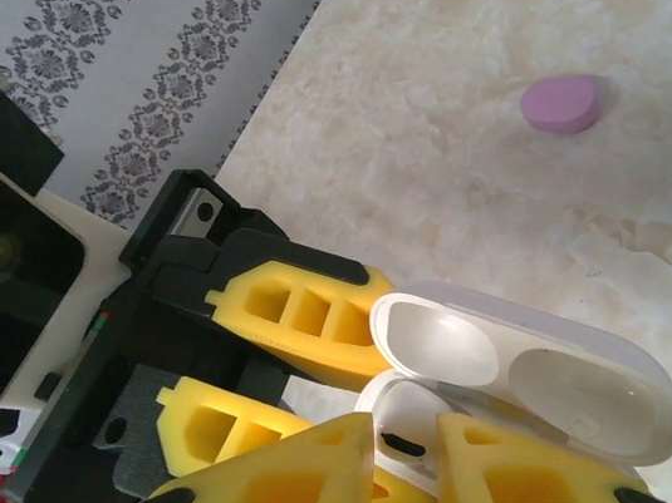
gripper opening for the purple oval case	2.3 inches.
depth of the purple oval case	15.1 inches.
